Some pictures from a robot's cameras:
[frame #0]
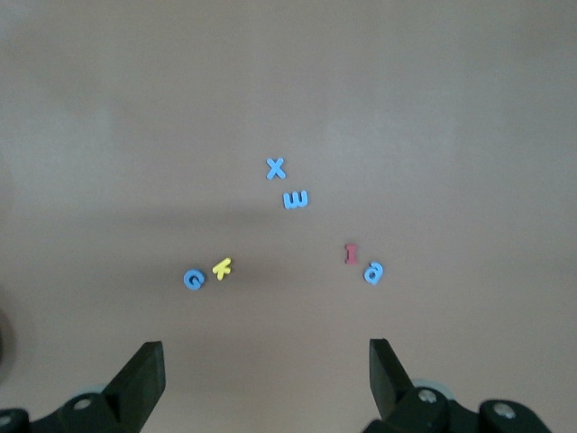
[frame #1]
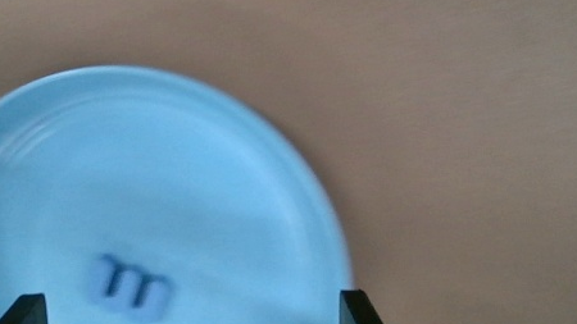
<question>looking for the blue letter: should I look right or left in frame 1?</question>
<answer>left</answer>
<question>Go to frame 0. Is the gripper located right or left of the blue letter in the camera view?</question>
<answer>left</answer>
